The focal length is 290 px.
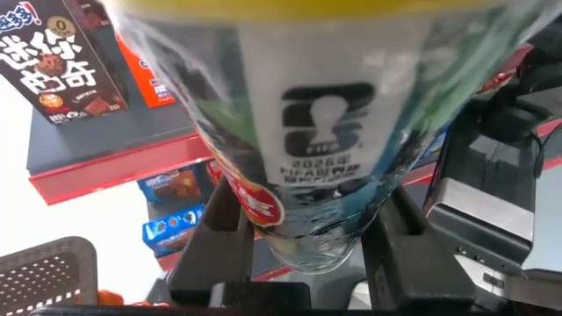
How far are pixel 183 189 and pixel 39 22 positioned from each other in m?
0.451

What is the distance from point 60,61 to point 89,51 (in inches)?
1.18

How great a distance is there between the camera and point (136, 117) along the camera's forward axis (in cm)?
35.9

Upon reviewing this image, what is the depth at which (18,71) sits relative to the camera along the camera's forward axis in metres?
0.287

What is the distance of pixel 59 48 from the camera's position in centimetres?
28.2

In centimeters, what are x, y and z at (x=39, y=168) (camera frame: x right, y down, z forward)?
(-26.5, 0.7, 31.5)

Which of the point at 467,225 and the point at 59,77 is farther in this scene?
the point at 467,225

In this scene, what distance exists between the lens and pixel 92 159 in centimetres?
32.4

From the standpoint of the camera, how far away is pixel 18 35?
0.863 feet

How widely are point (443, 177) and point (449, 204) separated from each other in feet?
0.157

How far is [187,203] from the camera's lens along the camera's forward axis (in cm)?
68.8

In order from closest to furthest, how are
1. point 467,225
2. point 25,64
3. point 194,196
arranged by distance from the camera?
point 25,64
point 467,225
point 194,196

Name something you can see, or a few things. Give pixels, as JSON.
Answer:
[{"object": "can", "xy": [325, 132]}]

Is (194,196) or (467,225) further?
(194,196)

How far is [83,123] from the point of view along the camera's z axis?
0.347 meters

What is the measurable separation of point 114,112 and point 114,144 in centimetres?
4.9

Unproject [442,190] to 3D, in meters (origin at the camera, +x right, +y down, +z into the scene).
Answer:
(0.244, 0.044, 0.433)

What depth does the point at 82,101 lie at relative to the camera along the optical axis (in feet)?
1.090
